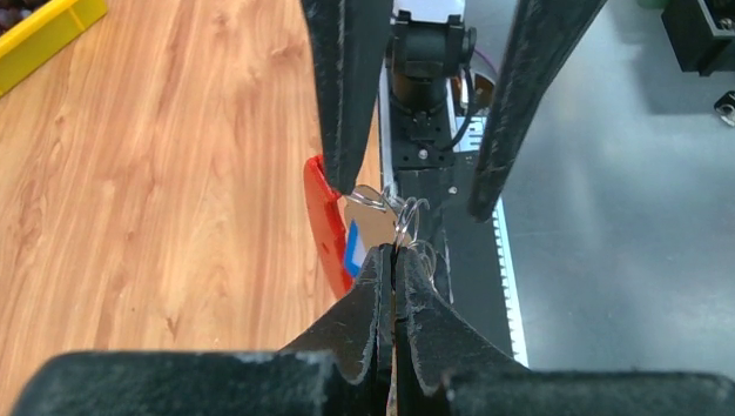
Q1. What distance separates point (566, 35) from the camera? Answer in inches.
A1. 3.6 in

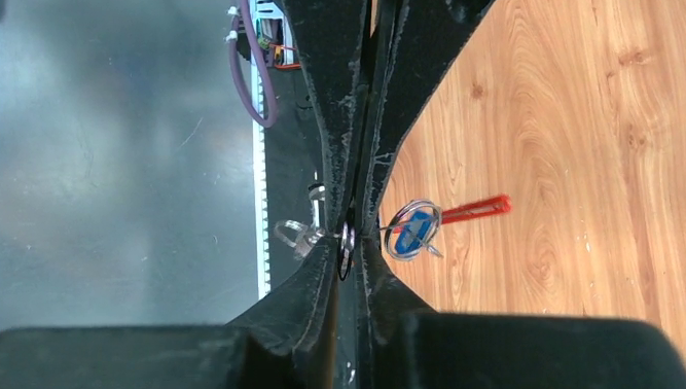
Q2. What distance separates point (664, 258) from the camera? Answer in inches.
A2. 17.4 in

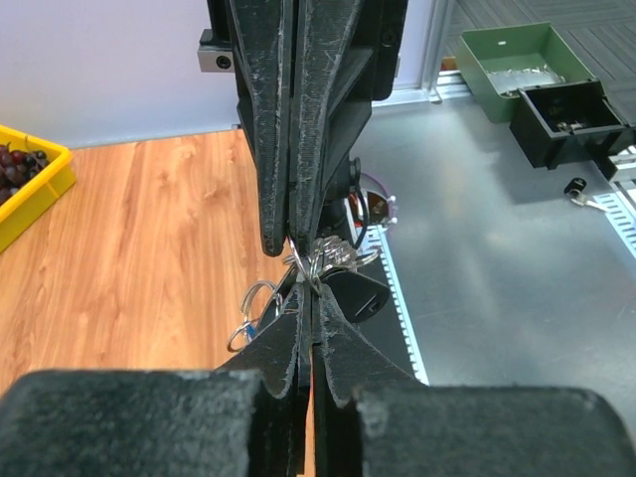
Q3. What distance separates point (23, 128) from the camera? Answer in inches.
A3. 31.4 in

